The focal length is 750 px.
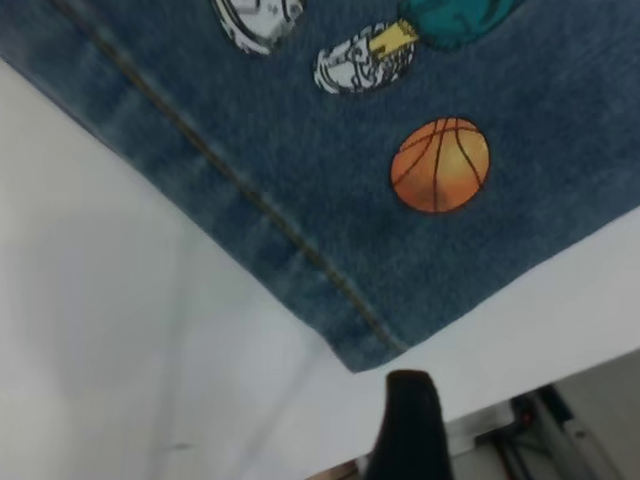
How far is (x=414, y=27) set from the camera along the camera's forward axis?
182mm

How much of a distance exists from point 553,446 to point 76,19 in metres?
0.61

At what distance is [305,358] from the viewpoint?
24.9 cm

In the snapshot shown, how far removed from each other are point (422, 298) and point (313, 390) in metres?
0.06

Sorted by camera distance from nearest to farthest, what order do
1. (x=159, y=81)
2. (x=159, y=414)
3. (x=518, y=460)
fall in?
(x=159, y=81), (x=159, y=414), (x=518, y=460)

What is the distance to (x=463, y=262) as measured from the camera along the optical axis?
219 millimetres

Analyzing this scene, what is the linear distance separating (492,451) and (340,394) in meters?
0.52

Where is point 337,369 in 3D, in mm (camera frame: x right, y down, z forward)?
(6, 44, 253)

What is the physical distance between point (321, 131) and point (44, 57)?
66 millimetres

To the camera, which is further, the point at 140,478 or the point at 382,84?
the point at 140,478

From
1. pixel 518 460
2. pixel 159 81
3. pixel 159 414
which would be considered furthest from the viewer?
pixel 518 460

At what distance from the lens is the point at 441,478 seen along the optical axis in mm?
92

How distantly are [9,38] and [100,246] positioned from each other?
6.2 centimetres

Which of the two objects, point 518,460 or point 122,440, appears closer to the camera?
point 122,440

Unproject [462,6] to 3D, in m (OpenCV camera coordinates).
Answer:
(0.034, -0.056, 0.182)

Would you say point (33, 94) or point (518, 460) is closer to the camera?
point (33, 94)

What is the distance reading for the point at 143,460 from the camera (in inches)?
10.09

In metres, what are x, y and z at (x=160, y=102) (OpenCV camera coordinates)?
(-0.038, -0.033, 0.180)

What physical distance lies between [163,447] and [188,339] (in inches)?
1.84

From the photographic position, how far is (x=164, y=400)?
0.801 feet

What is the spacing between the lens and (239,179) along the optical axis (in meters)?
0.19

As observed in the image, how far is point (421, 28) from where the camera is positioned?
0.599 feet

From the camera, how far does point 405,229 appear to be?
210 millimetres
